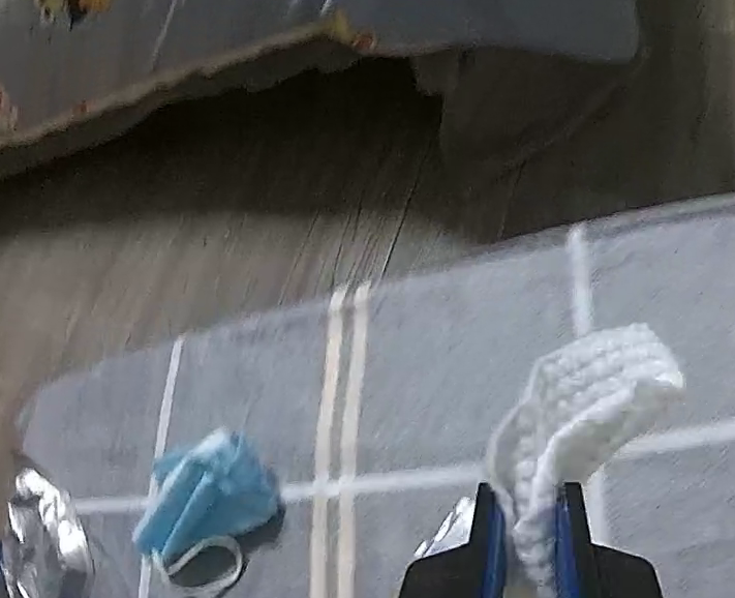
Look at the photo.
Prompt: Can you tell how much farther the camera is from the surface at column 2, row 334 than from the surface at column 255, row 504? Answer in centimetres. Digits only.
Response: 70.3

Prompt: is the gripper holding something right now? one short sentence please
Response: yes, it's got something white between its jaws.

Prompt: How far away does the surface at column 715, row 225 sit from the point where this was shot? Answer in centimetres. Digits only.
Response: 27.4

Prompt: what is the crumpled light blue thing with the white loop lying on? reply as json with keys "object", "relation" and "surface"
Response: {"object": "crumpled light blue thing", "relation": "on", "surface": "grey cloth with white and cream stripes"}

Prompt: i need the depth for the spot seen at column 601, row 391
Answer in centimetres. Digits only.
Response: 12.9

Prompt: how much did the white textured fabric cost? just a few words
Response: can't tell from a photo

